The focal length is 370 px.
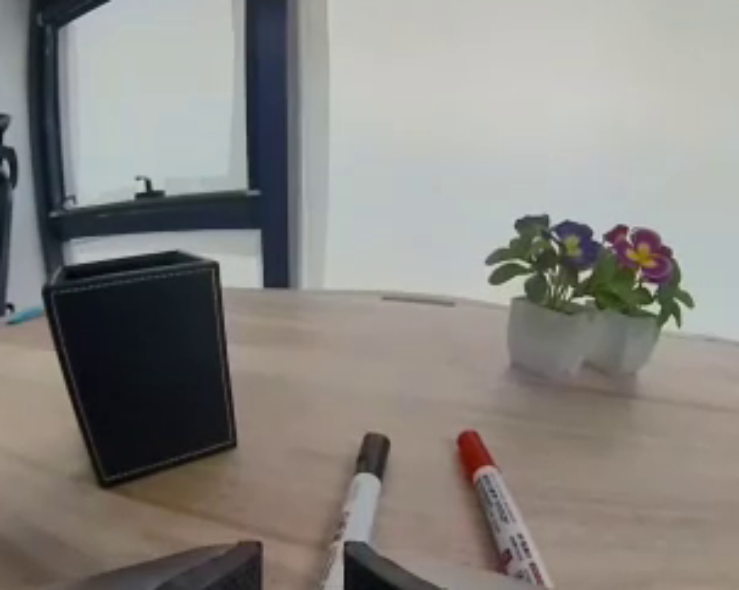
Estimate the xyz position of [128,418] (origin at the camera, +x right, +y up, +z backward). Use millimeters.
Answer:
(-123, -61, -155)

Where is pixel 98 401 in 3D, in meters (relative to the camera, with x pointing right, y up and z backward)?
(-0.132, -0.048, -0.144)

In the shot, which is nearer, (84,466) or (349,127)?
(84,466)

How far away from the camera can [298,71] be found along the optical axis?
2.911 ft

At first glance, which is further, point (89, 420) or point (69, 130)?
point (69, 130)

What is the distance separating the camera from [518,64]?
0.853 meters

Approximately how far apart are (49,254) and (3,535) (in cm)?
138.0

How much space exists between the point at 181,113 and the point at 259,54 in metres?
0.322

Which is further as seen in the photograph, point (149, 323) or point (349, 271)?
point (349, 271)

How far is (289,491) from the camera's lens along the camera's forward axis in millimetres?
174

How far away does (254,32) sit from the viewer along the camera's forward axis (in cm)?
80.9

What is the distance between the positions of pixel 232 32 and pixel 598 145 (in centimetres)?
97.4

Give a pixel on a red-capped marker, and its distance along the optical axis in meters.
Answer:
[496, 508], 0.160 meters

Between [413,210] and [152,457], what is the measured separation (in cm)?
88.4

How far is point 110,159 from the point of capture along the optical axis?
3.365ft

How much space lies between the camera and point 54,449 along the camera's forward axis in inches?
6.79

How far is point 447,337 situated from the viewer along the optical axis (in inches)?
17.45

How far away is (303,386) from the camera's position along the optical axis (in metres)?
0.295

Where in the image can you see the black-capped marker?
(340, 549)
